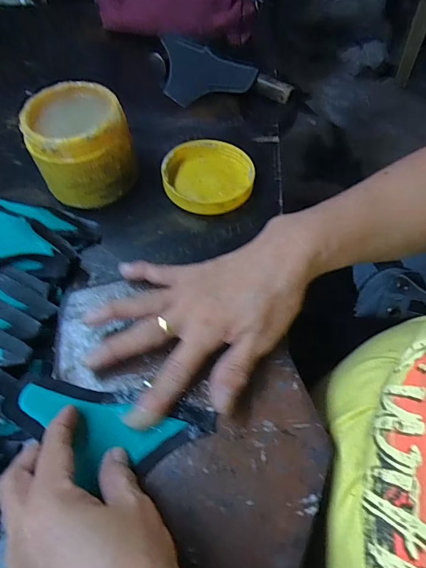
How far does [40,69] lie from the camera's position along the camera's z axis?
0.570m

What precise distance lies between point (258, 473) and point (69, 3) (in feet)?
5.887

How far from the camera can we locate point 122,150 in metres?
0.375

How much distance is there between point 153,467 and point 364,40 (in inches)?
76.55

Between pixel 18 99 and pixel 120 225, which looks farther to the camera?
pixel 18 99

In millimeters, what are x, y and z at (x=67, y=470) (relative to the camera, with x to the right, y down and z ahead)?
(-78, 100, 212)

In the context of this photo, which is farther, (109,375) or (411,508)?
(109,375)

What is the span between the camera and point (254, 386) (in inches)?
11.30

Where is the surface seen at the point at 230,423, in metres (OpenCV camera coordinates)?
(0.012, 0.097, 0.274)

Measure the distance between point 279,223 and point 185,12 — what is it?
0.403m

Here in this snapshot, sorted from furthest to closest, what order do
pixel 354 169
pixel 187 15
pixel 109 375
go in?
pixel 354 169 → pixel 187 15 → pixel 109 375

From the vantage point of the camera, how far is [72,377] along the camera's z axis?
0.298 m

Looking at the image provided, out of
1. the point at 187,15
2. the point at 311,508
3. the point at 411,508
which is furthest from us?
the point at 187,15

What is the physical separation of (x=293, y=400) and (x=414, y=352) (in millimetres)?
86

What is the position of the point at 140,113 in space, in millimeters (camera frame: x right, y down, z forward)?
(-90, -212, 492)

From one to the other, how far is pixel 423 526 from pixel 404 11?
1.785m

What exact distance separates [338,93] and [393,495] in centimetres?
171.1

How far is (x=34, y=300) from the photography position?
0.330 metres

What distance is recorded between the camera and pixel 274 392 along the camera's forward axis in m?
0.284

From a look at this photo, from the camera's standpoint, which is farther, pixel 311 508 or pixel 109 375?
pixel 109 375

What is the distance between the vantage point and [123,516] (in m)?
0.191

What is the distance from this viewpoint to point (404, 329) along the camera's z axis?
0.353 m

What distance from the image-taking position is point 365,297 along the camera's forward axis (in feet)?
1.575
